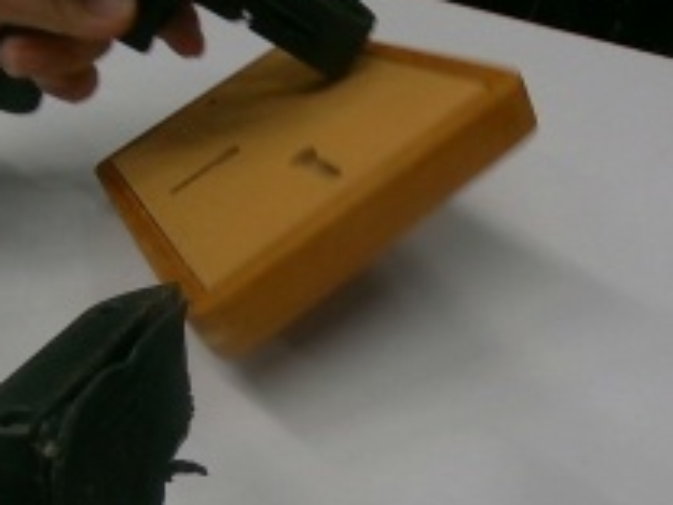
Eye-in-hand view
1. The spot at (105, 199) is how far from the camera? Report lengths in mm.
It's 337 mm away.
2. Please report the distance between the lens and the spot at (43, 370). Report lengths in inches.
It's roughly 2.9 in from the lens.
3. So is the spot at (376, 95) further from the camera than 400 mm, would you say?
nope
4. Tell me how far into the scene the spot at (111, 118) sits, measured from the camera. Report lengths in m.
Approximately 0.410 m.
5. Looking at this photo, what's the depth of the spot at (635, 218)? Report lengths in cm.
Roughly 30.1 cm.
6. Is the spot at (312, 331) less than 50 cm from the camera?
yep
